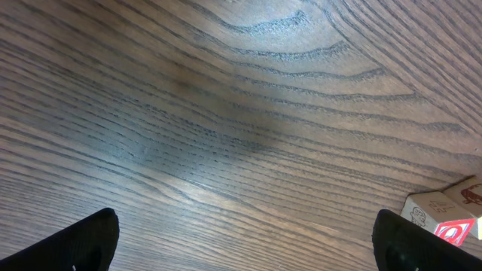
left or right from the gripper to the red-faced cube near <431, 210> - right
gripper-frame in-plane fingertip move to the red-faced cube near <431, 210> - right 14 centimeters; down 6 centimeters
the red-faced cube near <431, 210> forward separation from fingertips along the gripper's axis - 7 centimeters
